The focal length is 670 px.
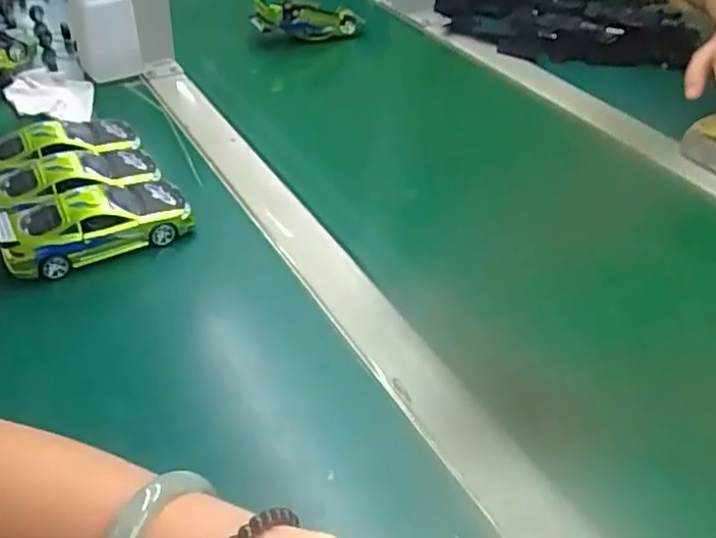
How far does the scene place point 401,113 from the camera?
894 mm

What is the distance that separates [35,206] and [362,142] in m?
0.54

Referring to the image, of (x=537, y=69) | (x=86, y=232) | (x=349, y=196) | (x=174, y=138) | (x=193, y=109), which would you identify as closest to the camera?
(x=86, y=232)

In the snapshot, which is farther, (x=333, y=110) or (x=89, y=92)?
(x=333, y=110)

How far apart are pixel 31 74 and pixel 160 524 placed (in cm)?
55.8

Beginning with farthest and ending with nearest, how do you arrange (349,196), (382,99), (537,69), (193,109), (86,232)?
(349,196) → (382,99) → (537,69) → (193,109) → (86,232)

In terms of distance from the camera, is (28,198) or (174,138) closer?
(28,198)

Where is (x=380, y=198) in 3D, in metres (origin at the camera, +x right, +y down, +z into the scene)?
(0.032, -0.106, 0.999)

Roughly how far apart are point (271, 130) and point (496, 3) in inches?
12.51

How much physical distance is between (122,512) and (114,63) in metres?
0.56

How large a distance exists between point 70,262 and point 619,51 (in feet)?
2.04

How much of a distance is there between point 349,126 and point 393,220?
0.612 feet

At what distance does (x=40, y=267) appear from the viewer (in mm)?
434

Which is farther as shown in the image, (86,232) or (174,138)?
(174,138)

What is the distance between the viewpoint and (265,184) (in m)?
0.54

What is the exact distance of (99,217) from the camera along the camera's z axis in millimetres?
445

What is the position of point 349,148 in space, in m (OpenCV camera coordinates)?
(-0.012, -0.167, 0.927)

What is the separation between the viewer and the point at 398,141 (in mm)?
931

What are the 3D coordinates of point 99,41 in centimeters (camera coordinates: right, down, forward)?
(-26.0, -22.9, 65.3)

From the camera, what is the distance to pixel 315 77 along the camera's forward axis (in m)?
0.82

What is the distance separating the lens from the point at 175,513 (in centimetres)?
23.8

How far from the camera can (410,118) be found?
903 mm

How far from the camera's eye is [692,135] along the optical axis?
23.80 inches
